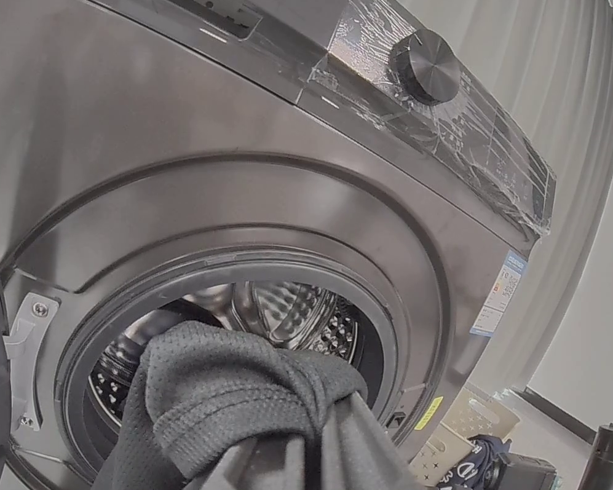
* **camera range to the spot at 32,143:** 14.0 cm
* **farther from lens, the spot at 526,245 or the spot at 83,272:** the spot at 526,245
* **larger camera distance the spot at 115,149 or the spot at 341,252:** the spot at 341,252
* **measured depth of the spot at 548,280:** 160.3 cm
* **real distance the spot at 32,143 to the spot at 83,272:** 8.6 cm
